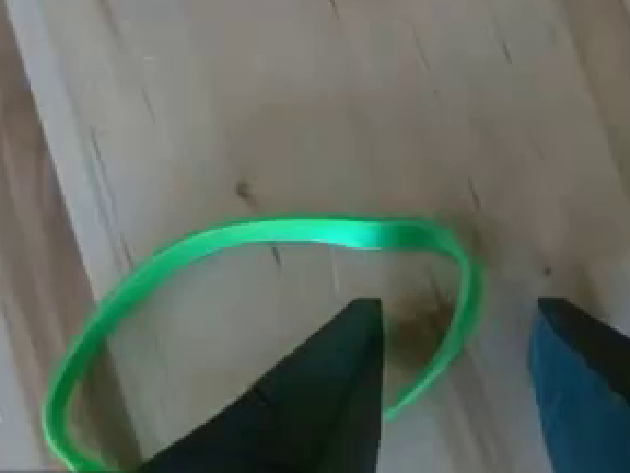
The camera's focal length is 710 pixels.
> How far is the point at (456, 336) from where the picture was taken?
About 10.4cm from the camera.
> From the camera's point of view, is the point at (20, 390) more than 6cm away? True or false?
True
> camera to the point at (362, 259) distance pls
That's 10.8cm.
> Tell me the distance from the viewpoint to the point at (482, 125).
Approximately 10.3cm.
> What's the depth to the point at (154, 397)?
Roughly 11.6cm.
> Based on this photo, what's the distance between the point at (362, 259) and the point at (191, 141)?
My estimate is 3.3cm.
